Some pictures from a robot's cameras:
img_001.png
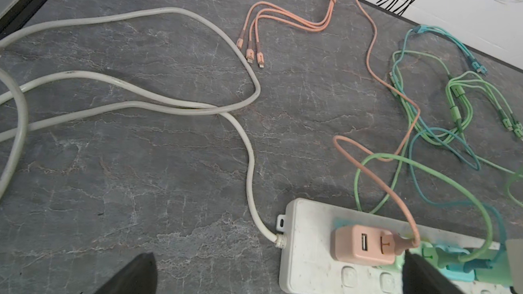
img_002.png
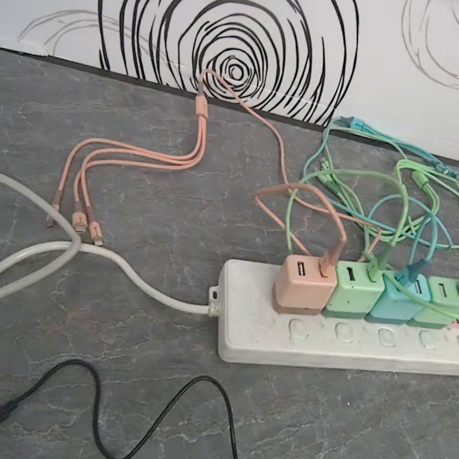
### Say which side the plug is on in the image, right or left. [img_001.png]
Right

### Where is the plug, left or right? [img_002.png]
Right

